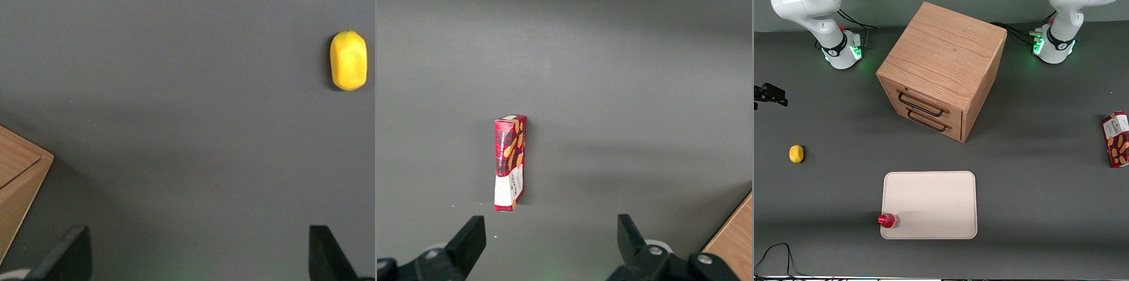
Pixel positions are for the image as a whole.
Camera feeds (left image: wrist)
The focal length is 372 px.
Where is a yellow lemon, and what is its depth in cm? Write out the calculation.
Pixel: (347, 60)
Edge pixels: (348, 31), (348, 91)
Apparent span = 91 - 31 = 60 px
Actual span ≈ 8.1 cm
Distance = focal length · actual span / apparent span = 372 · 8.1 / 60 = 50.2 cm
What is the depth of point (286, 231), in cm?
61.6
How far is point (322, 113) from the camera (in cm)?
55.8
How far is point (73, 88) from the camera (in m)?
0.560
